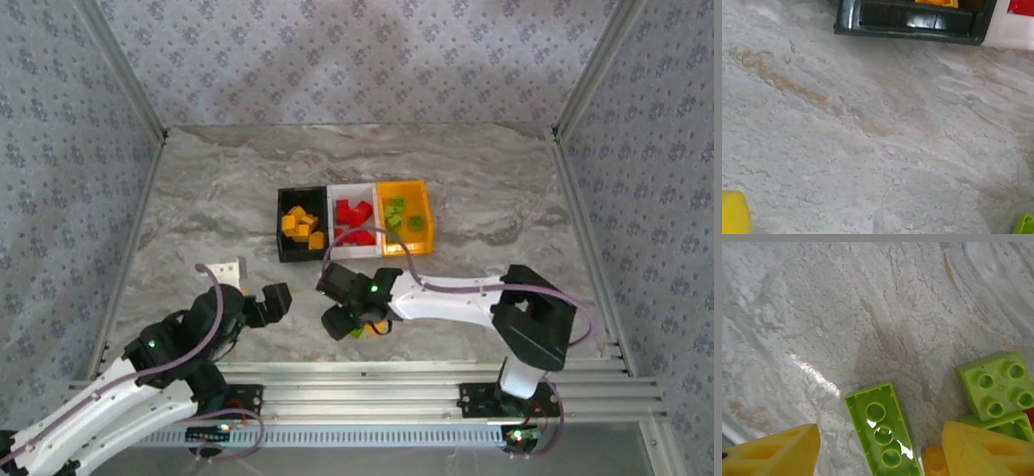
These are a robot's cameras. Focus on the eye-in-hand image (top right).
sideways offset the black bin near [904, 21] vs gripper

left by 2.0 cm

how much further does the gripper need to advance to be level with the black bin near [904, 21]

19.3 cm

